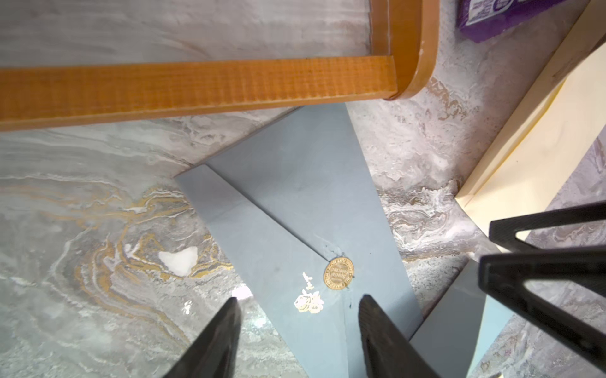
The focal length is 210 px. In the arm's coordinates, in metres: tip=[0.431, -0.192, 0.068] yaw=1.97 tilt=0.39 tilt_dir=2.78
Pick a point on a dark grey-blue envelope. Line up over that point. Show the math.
Dark grey-blue envelope: pixel (295, 212)
Going straight down, the gripper lands at: (279, 249)
Error right in the image ≈ 0.012 m
Error up in the image ≈ 0.024 m
Image right, in the arm's axes = (cos(yaw), sin(yaw)) = (cos(1.97), sin(1.97)) = (-0.389, 0.921)
Image up, in the arm's axes = (-sin(yaw), cos(yaw)) = (-0.921, -0.389)
Move = error right * image right + error up * image up = 0.012 * (-0.389, 0.921) + 0.024 * (-0.921, -0.389) = (-0.027, 0.002) m
Goal = tip + move = (0.431, -0.192) + (-0.027, 0.002) = (0.404, -0.190) m
Distance to move = sqrt((-0.027)^2 + 0.002^2) = 0.027 m
Lined up already (within 0.02 m)? 0.027 >= 0.02, so no
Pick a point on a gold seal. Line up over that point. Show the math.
Gold seal: pixel (340, 273)
Going straight down, the gripper lands at: (279, 249)
Error right in the image ≈ 0.047 m
Error up in the image ≈ -0.025 m
Image right, in the arm's axes = (cos(yaw), sin(yaw)) = (cos(1.97), sin(1.97)) = (-0.389, 0.921)
Image up, in the arm's axes = (-sin(yaw), cos(yaw)) = (-0.921, -0.389)
Move = error right * image right + error up * image up = 0.047 * (-0.389, 0.921) + (-0.025) * (-0.921, -0.389) = (0.005, 0.053) m
Goal = tip + move = (0.431, -0.192) + (0.005, 0.053) = (0.436, -0.139) m
Distance to move = sqrt(0.005^2 + 0.053^2) = 0.053 m
Lined up already (within 0.02 m)? 0.053 >= 0.02, so no
